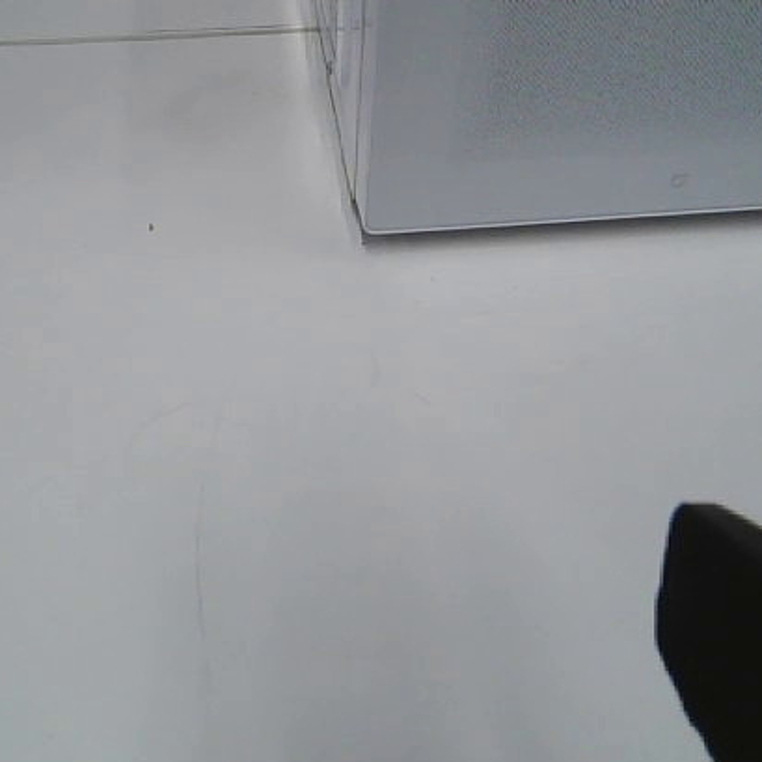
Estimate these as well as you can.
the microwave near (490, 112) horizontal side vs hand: Right.
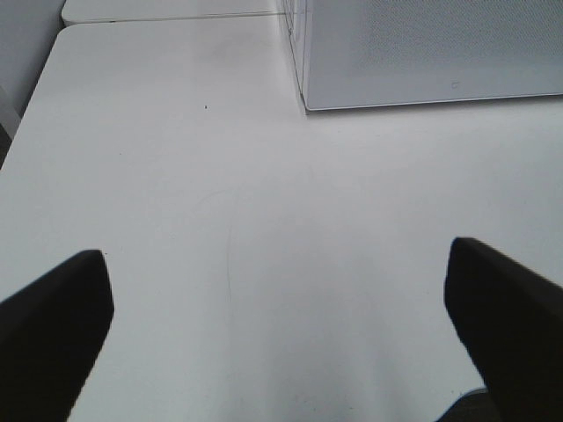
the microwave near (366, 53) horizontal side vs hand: Right.
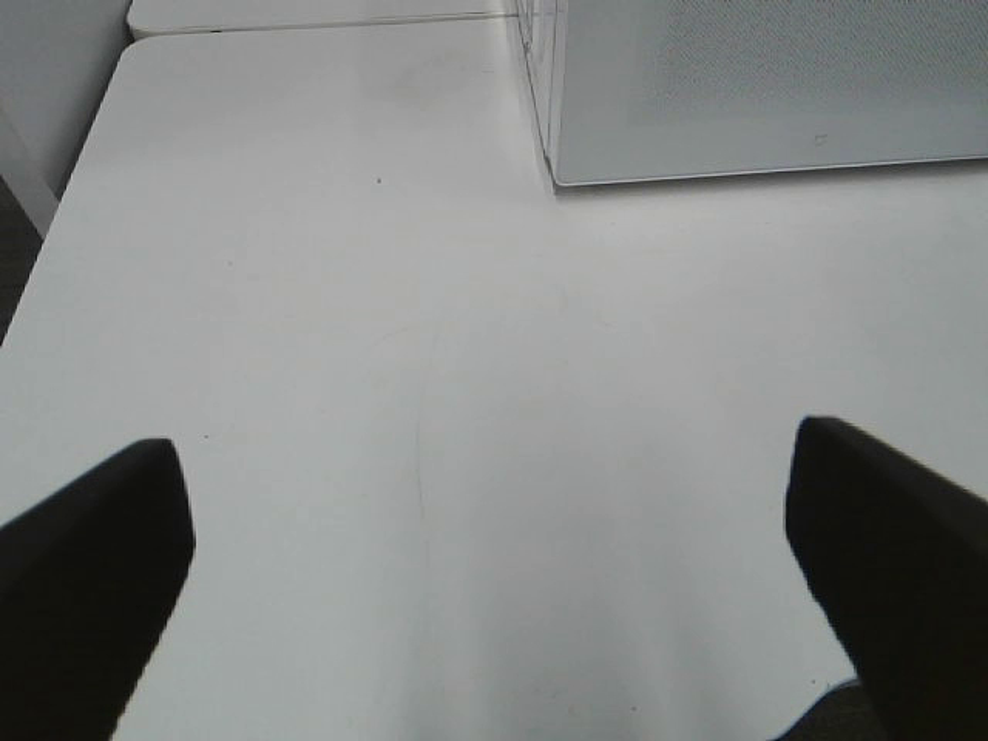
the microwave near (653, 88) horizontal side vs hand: Right.
